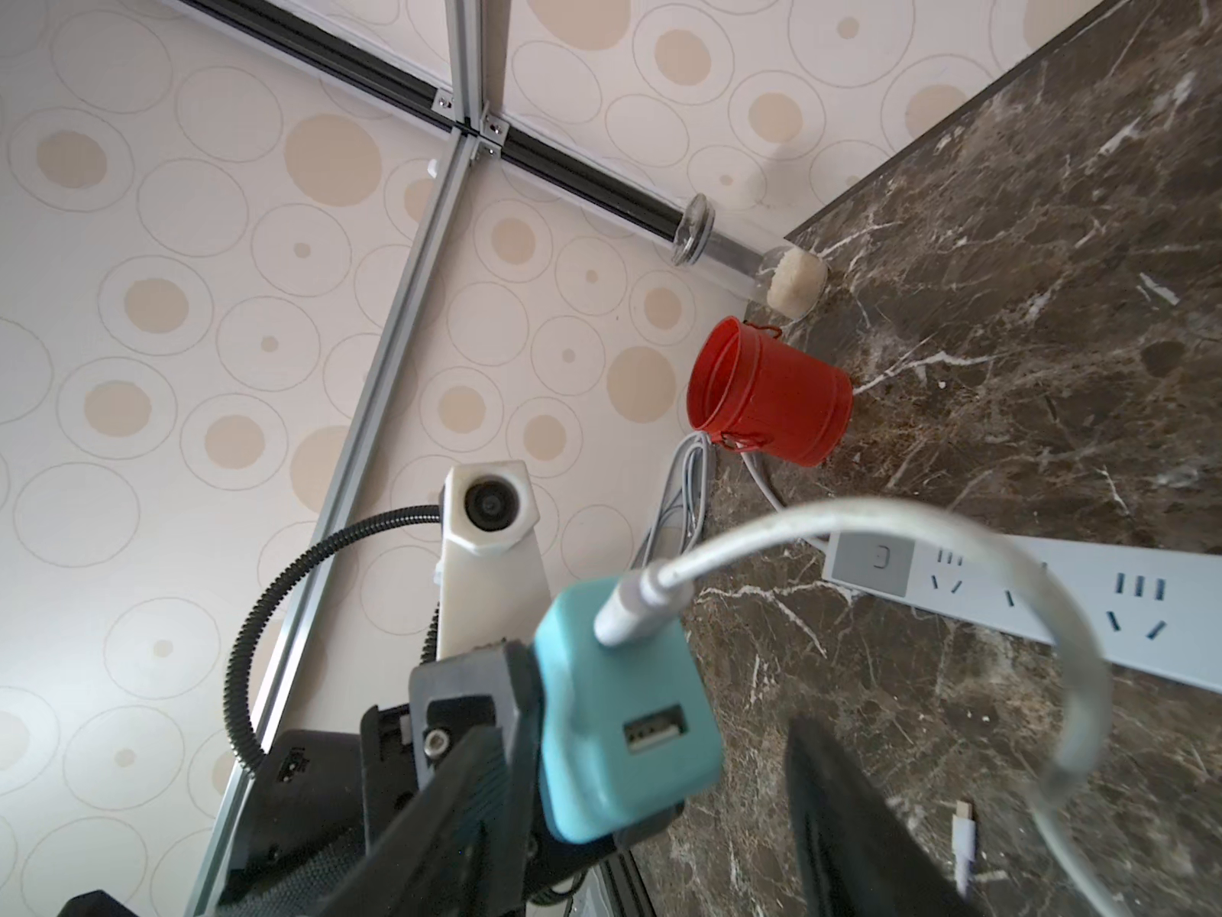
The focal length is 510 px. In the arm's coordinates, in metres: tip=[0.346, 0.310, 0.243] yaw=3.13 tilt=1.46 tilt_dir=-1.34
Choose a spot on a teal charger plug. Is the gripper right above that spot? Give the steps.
Teal charger plug: at (629, 730)
Spot straight below the gripper: (648, 748)
Error right in the picture ~ 0.002 m
Error up in the picture ~ 0.001 m
Picture right, in the arm's axes = (cos(yaw), sin(yaw)) = (cos(3.13), sin(3.13)) = (-1.000, 0.012)
Picture up, in the arm's axes = (-sin(yaw), cos(yaw)) = (-0.012, -1.000)
Move = error right * picture right + error up * picture up = 0.002 * (-1.000, 0.012) + 0.001 * (-0.012, -1.000) = (-0.002, -0.001) m
Goal = tip + move = (0.346, 0.310) + (-0.002, -0.001) = (0.344, 0.309) m
Distance to move = sqrt((-0.002)**2 + (-0.001)**2) = 0.002 m
Lined up (within 0.02 m)? 0.002 < 0.02, so yes
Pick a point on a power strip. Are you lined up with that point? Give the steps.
Power strip: at (1205, 600)
Spot straight below the gripper: (648, 748)
Error right in the picture ~ 0.032 m
Error up in the picture ~ 0.067 m
Picture right, in the arm's axes = (cos(yaw), sin(yaw)) = (cos(3.13), sin(3.13)) = (-1.000, 0.012)
Picture up, in the arm's axes = (-sin(yaw), cos(yaw)) = (-0.012, -1.000)
Move = error right * picture right + error up * picture up = 0.032 * (-1.000, 0.012) + 0.067 * (-0.012, -1.000) = (-0.033, -0.067) m
Goal = tip + move = (0.346, 0.310) + (-0.033, -0.067) = (0.313, 0.243) m
Distance to move = sqrt((-0.033)**2 + (-0.067)**2) = 0.075 m
Lined up (within 0.02 m)? 0.075 >= 0.02, so no
